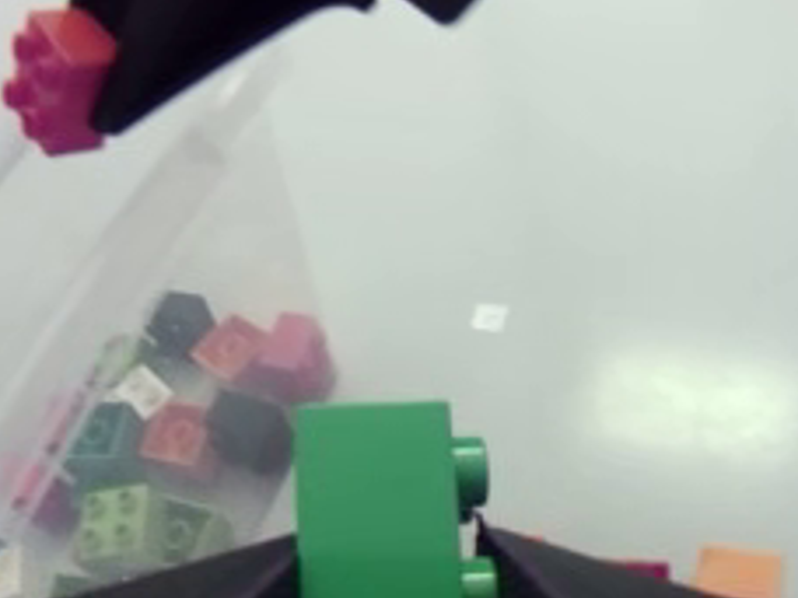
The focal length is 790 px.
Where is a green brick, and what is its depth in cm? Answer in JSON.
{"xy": [383, 526], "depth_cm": 8.8}
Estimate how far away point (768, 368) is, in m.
0.330
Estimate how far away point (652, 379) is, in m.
0.342
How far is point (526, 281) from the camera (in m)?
0.397
